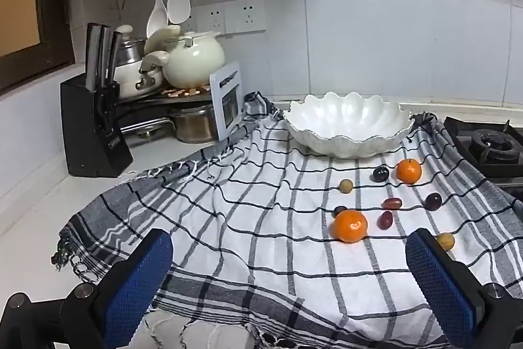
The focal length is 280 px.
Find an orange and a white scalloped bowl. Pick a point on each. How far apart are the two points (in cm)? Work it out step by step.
Orange: pixel (349, 224), depth ≈ 34.6 cm
White scalloped bowl: pixel (352, 126), depth ≈ 67.5 cm
Difference across the image ≈ 16.8 cm
Depth difference = 67.5 - 34.6 = 32.9 cm
Straight-line distance = sqrt(difference across the image^2 + depth difference^2) = sqrt(16.8^2 + 32.9^2) = 36.9 cm
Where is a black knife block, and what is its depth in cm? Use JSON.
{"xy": [96, 149], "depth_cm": 50.1}
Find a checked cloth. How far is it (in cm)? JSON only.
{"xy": [247, 207], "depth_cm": 43.3}
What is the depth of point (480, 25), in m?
0.579
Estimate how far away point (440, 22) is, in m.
0.603
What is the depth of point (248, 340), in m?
0.237
